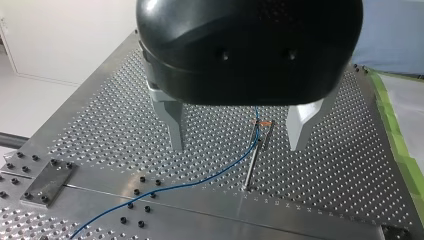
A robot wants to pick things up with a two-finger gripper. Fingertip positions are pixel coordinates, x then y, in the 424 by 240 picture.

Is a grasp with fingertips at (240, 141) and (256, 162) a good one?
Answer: No

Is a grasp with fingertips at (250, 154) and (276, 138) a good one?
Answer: Yes

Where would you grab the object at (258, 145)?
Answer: [[245, 149], [278, 145]]

